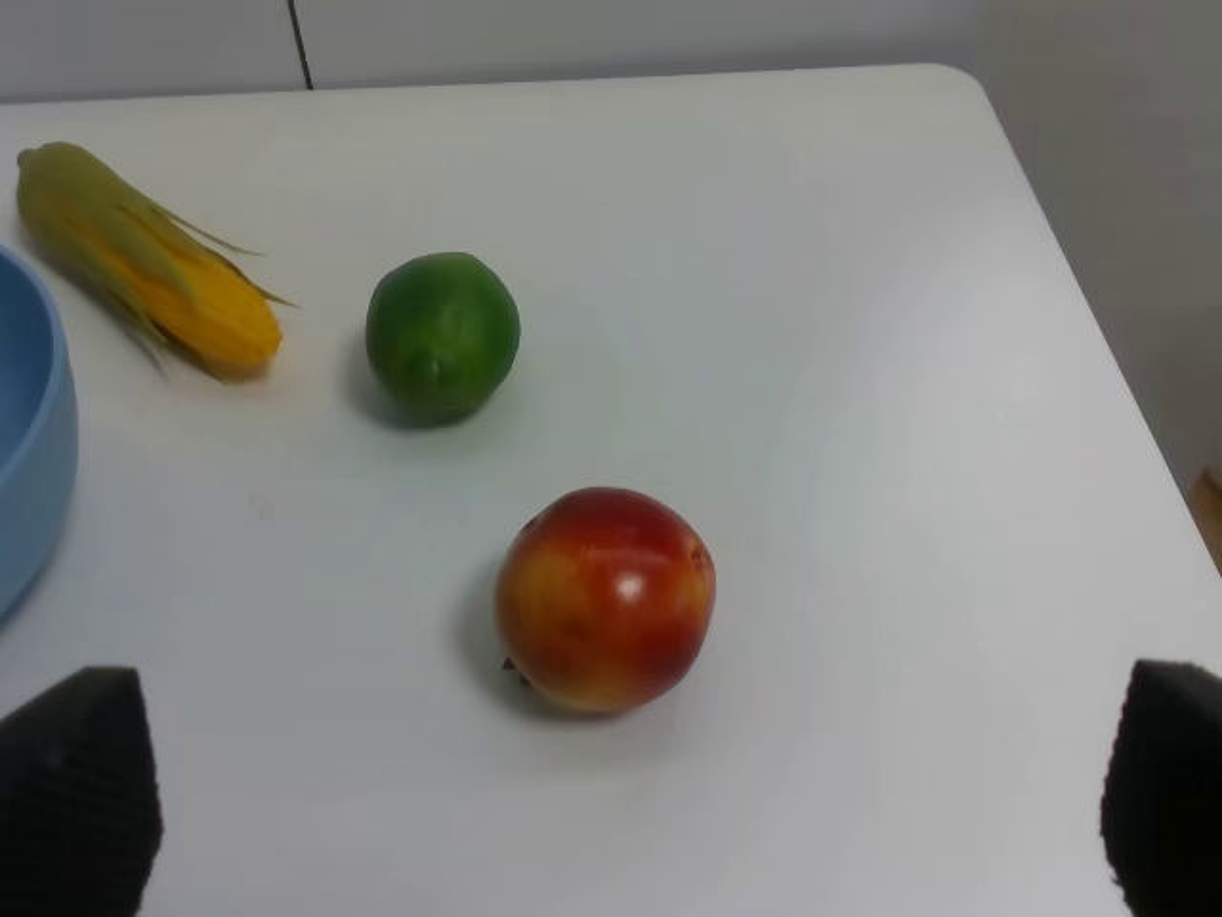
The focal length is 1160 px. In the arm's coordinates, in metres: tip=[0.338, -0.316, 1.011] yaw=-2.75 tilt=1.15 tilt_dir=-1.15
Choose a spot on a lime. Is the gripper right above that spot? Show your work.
Lime: pixel (443, 329)
Going straight down, the gripper lands: below the picture
Gap right in the picture ≈ -0.077 m
Gap up in the picture ≈ 0.304 m
Picture right, in the arm's axes = (cos(yaw), sin(yaw)) = (cos(-2.75), sin(-2.75)) = (-0.924, -0.382)
Picture up, in the arm's axes = (-sin(yaw), cos(yaw)) = (0.382, -0.924)
Move = gap right × picture right + gap up × picture up = -0.077 × (-0.924, -0.382) + 0.304 × (0.382, -0.924) = (0.187, -0.251) m
New position = tip + move = (0.338, -0.316) + (0.187, -0.251) = (0.525, -0.567) m
Distance to move = √(0.187² + (-0.251)²) = 0.313 m
Lined up (within 0.02 m)? 0.313 ≥ 0.02, so no
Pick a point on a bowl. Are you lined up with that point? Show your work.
Bowl: pixel (41, 501)
Going straight down, the gripper lands: below the picture
Gap right in the picture ≈ -0.207 m
Gap up in the picture ≈ 0.211 m
Picture right, in the arm's axes = (cos(yaw), sin(yaw)) = (cos(-2.75), sin(-2.75)) = (-0.924, -0.382)
Picture up, in the arm's axes = (-sin(yaw), cos(yaw)) = (0.382, -0.924)
Move = gap right × picture right + gap up × picture up = -0.207 × (-0.924, -0.382) + 0.211 × (0.382, -0.924) = (0.272, -0.116) m
New position = tip + move = (0.338, -0.316) + (0.272, -0.116) = (0.610, -0.432) m
Distance to move = √(0.272² + (-0.116)²) = 0.296 m
Lined up (within 0.02 m)? 0.296 ≥ 0.02, so no
